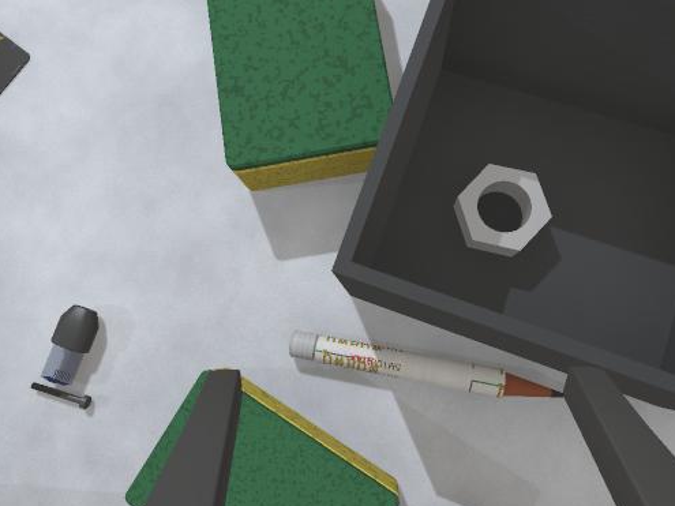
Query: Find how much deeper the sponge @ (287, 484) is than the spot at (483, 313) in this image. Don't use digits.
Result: Five centimetres
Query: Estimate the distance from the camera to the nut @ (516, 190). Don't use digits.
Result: Twenty-four centimetres
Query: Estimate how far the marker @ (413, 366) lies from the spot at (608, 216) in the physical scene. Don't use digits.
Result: Ten centimetres
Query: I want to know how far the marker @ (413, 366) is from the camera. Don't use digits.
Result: Twenty-four centimetres
